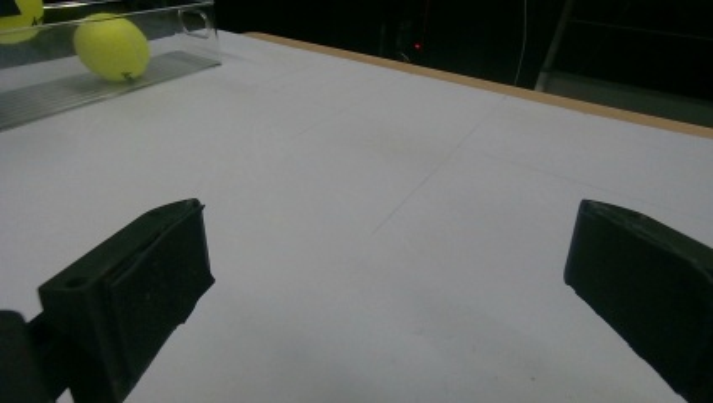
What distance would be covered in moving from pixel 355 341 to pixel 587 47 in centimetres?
160.9

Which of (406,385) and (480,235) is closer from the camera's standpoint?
(406,385)

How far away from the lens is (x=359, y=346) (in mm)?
158

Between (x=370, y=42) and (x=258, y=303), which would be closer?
(x=258, y=303)

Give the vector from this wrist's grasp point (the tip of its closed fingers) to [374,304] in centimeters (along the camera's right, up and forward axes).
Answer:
(0.0, -4.3, 6.4)

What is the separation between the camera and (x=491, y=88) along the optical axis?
1.515 feet

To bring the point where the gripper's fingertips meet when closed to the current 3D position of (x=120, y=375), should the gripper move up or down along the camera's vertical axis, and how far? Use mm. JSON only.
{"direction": "down", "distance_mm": 22}

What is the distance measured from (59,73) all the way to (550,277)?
413 millimetres

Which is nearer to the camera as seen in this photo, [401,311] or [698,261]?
[698,261]

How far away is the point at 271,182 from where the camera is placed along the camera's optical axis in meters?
0.255

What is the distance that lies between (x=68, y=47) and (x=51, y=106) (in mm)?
54

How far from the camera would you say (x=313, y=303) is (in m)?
0.176

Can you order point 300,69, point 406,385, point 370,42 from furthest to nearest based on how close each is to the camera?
point 370,42 > point 300,69 > point 406,385

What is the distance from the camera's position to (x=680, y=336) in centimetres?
6.5

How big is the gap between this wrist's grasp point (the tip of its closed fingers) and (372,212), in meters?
0.121

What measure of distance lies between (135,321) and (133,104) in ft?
1.168

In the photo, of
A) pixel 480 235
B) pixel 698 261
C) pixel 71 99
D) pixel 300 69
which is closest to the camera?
pixel 698 261

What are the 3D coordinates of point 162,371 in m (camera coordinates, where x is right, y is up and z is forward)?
(-0.078, -0.069, 0.146)

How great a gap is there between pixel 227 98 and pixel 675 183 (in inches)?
15.70

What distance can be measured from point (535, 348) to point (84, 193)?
27.6 centimetres

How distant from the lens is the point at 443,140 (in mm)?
318

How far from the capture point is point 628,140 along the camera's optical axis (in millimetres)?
337

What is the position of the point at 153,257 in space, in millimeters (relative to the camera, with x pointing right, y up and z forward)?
(-37, -10, 67)

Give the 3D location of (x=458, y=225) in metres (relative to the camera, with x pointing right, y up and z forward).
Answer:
(0.063, -0.015, 0.226)

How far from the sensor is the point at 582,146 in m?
0.320

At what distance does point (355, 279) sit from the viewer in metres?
0.188

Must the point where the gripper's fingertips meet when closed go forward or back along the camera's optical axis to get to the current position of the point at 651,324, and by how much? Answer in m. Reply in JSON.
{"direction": "back", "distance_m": 0.043}
